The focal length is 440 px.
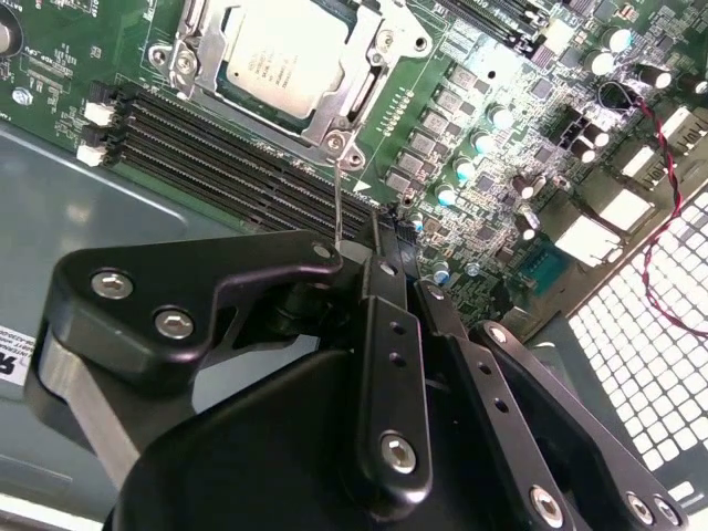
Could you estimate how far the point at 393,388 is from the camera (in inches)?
2.96

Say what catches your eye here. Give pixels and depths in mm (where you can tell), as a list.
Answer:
- thin wire lever [337, 204]
- cpu cover [365, 93]: 184 mm

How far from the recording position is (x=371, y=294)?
0.343 feet

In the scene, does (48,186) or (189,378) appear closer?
(189,378)

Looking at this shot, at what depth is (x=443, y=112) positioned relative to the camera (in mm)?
188

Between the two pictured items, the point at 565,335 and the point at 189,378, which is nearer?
the point at 189,378

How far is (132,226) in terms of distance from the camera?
0.197 metres

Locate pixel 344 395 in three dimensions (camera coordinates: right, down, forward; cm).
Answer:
(-0.1, 2.4, 7.9)

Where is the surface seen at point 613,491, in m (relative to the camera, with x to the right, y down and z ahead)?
(0.047, 0.041, 0.078)

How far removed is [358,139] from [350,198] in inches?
1.12

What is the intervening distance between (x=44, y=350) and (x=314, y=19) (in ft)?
0.489

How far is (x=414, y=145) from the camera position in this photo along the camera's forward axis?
191mm

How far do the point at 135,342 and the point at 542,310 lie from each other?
198mm

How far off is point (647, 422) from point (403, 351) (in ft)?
0.369

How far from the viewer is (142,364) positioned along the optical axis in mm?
65

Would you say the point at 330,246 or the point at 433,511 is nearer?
the point at 433,511

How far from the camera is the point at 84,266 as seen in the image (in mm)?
72

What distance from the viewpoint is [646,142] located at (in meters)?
0.180
